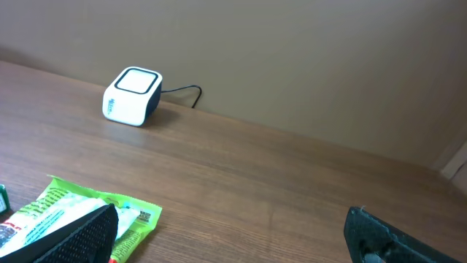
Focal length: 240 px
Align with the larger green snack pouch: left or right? Left.
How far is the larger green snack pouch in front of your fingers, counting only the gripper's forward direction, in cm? Approximately 13.2 cm.
